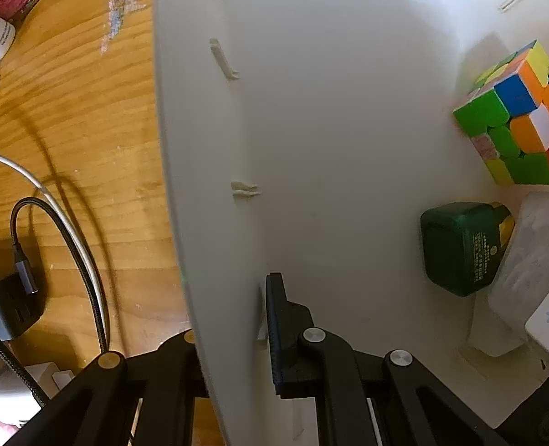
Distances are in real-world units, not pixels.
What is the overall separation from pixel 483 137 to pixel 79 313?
1.832 feet

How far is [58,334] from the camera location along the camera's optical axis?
305 millimetres

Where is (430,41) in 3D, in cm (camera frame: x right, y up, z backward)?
(21.1, 23.1, -26.6)

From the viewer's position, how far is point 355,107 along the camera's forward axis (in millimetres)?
273

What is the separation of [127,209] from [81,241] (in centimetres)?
7.9

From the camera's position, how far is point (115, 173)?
287 millimetres

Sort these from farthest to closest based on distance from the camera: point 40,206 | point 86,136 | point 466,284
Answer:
1. point 86,136
2. point 40,206
3. point 466,284

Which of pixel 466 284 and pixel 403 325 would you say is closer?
pixel 466 284

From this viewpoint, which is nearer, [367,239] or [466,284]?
[466,284]

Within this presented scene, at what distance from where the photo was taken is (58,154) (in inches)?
11.19

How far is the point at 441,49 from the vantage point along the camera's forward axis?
0.27 meters

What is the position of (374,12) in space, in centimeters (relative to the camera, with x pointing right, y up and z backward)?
(13.4, 26.3, -26.4)

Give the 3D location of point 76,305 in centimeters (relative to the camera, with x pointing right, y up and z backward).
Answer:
(-26.6, -11.6, -30.0)

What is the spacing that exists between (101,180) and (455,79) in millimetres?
464

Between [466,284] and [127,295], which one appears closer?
[466,284]

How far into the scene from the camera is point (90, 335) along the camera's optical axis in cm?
30.4

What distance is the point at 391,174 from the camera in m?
0.28

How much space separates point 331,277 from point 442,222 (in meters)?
0.13

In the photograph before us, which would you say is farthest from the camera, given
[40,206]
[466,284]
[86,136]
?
[86,136]

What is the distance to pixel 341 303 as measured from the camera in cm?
28.4

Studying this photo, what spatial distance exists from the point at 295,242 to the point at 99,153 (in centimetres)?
25.4

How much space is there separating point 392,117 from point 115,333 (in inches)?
16.71

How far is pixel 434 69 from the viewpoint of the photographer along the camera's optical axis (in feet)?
0.88
